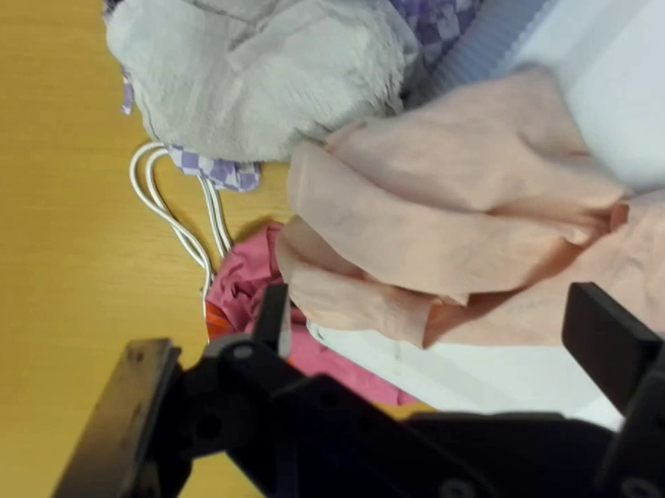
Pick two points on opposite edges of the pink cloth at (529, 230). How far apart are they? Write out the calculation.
True size ≈ 16.6 cm
Endpoints: (528, 69), (531, 344)
Size in the image = √((531 - 528)² + (344 - 69)²) = 275 px
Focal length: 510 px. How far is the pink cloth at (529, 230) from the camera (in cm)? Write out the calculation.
Distance from the camera = focal length · true size / size in the image = 510 · 16.6 / 275 = 30.8 cm
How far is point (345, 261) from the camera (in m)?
0.338
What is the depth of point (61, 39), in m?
0.438
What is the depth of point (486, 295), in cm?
32.3
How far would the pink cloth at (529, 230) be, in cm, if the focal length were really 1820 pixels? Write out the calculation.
Distance from the camera = focal length · true size / size in the image = 1820 · 16.6 / 275 = 109.9 cm
